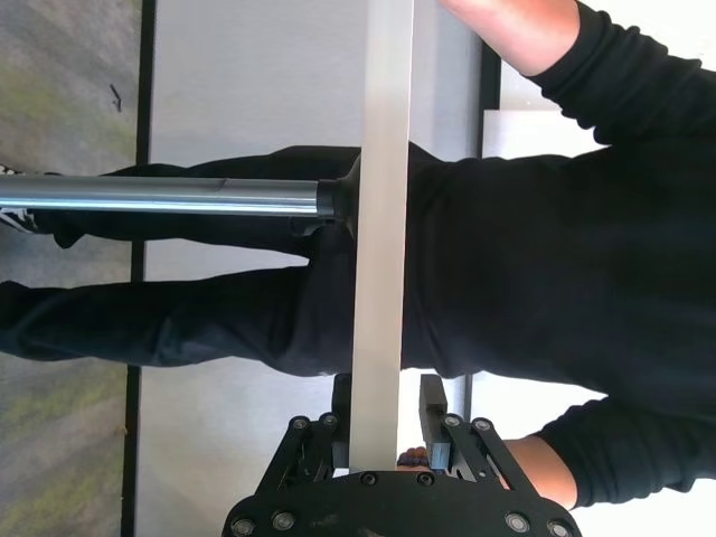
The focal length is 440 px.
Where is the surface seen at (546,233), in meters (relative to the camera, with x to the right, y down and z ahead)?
(0.220, -0.044, 0.514)

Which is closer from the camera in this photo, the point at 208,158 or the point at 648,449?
the point at 648,449

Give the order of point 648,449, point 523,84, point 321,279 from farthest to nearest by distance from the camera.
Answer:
point 523,84, point 321,279, point 648,449

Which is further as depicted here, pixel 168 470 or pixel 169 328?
pixel 168 470

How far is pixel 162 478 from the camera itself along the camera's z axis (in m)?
1.297

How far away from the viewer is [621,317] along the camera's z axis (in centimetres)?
47.2

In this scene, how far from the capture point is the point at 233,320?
0.672 metres

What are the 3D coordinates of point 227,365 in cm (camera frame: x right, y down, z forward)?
(-37.7, 27.3, 127.5)

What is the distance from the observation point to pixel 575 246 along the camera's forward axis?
0.497 metres

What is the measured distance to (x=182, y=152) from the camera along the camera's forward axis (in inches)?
50.87

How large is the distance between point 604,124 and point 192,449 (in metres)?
1.294

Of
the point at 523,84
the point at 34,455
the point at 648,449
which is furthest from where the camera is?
the point at 523,84

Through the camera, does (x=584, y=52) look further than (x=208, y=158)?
No

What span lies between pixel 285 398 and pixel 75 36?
105.4 centimetres

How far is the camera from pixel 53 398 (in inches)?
39.92

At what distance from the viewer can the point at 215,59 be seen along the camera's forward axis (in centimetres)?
128.0

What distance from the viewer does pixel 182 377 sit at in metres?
1.289

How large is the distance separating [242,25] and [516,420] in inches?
53.10

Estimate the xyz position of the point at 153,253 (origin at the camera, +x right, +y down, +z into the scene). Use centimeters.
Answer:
(-60.4, -5.2, 130.0)

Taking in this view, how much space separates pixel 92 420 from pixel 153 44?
1.079 metres

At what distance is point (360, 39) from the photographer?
4.039 ft

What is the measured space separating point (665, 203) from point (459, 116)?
825 mm

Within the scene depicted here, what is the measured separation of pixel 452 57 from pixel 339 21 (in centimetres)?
33.4
